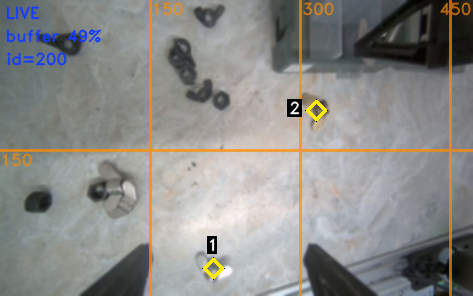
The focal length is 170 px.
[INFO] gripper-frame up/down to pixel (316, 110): Up by 3 cm.
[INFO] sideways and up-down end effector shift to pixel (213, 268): Left by 2 cm, then down by 17 cm.
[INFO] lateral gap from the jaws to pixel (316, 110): Right by 14 cm.
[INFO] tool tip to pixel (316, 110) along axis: 21 cm.
